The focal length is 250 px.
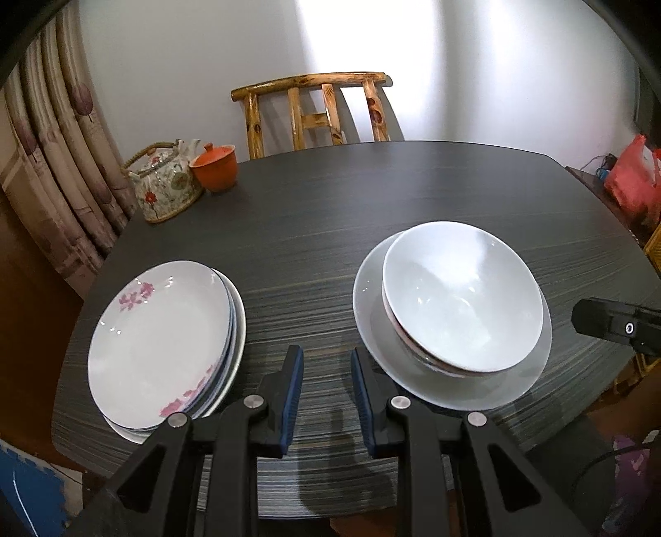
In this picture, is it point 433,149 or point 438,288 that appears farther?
point 433,149

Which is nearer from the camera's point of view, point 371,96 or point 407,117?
point 371,96

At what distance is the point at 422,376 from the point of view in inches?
5.09

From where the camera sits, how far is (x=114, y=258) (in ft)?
1.11

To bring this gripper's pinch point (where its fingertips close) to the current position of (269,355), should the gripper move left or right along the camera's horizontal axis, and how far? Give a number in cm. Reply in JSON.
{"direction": "left", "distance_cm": 4.7}

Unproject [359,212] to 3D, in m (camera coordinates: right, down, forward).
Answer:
(0.044, -0.096, 0.321)

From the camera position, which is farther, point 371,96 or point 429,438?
point 371,96

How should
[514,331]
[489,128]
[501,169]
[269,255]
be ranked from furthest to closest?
1. [489,128]
2. [501,169]
3. [269,255]
4. [514,331]

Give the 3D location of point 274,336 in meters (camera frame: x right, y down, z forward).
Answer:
(-0.045, 0.044, 0.217)

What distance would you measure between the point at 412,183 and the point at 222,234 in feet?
0.98

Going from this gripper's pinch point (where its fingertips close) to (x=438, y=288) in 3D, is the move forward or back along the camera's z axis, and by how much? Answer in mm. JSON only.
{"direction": "forward", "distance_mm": 33}

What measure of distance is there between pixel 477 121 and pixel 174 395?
3.146ft

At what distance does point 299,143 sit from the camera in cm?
58.2

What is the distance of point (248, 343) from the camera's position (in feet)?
0.70

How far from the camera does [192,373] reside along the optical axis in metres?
0.19

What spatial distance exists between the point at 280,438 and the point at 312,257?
0.22 metres

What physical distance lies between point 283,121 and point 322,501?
30.85 inches

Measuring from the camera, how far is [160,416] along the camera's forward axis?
146mm

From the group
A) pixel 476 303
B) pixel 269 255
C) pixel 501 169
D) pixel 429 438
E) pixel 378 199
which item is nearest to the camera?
pixel 429 438

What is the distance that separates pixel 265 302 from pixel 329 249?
93 millimetres

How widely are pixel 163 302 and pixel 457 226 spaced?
28.4 cm

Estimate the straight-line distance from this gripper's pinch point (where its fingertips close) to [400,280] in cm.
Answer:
6.3

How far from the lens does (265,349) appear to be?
210mm

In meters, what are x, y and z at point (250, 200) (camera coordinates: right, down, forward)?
(-0.119, -0.135, 0.374)

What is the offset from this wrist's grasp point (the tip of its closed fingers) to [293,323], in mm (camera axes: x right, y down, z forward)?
(-28, -1, 93)

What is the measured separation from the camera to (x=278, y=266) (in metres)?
0.27

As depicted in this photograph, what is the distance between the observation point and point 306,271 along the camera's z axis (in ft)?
0.86
